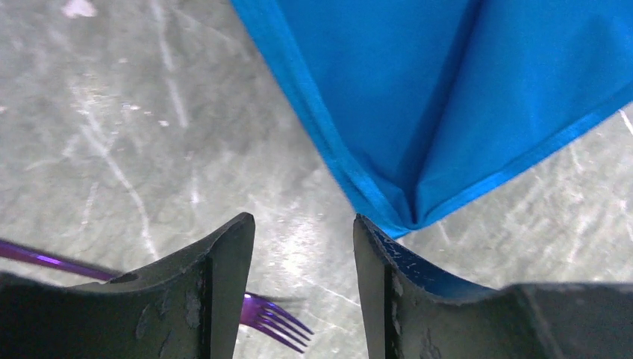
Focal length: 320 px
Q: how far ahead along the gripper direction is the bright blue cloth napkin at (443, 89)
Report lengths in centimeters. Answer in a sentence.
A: Measured along the approach axis, the fingertips are short of the bright blue cloth napkin at (443, 89) by 7.8 cm.
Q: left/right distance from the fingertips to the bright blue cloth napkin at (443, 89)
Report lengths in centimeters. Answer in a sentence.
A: Taken left-right from the claw, the bright blue cloth napkin at (443, 89) is located 7.9 cm right.
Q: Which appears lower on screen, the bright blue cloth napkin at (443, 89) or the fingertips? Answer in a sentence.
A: The fingertips are lower in the camera image.
